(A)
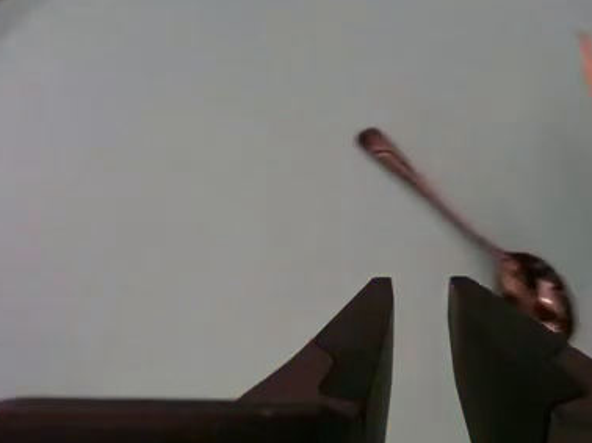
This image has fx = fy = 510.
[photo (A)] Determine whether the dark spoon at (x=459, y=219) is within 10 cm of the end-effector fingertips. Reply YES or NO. NO
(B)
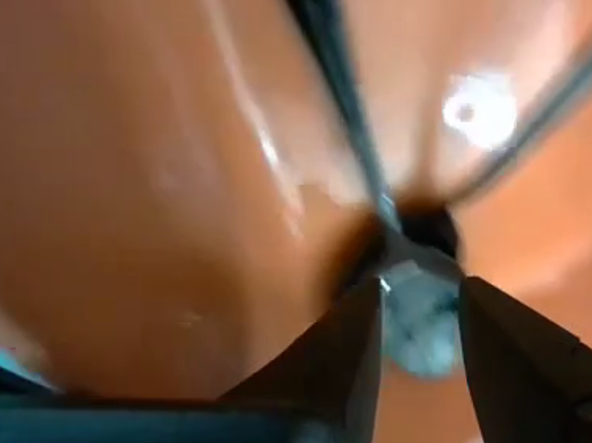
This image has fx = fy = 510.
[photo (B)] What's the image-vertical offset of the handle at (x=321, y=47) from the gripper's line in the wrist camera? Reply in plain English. In the wrist camera image, the vertical offset of the handle at (x=321, y=47) from the gripper's pointing line is 5.0 cm up.
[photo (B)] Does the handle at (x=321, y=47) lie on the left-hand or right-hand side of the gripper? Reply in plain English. Relative to the gripper, the handle at (x=321, y=47) is on the left.
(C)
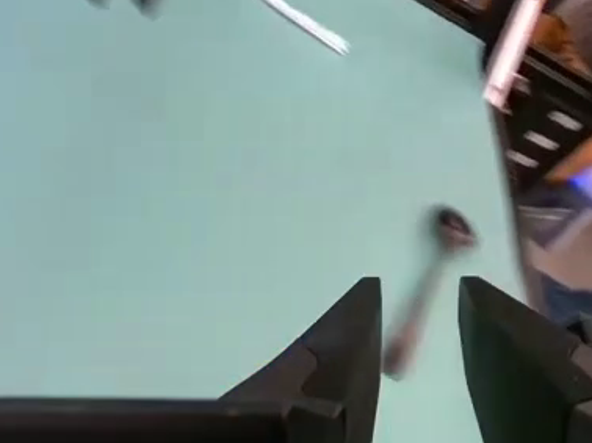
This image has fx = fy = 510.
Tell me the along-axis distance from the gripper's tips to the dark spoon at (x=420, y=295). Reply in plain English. Depth-wise, along the approach, the dark spoon at (x=420, y=295) lies in front of the fingers by 21.4 cm.
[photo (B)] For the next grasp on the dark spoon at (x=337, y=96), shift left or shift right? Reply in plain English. To bring the tool in line with the dark spoon at (x=337, y=96), nudge it left.
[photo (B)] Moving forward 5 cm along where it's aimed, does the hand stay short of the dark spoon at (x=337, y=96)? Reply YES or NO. NO
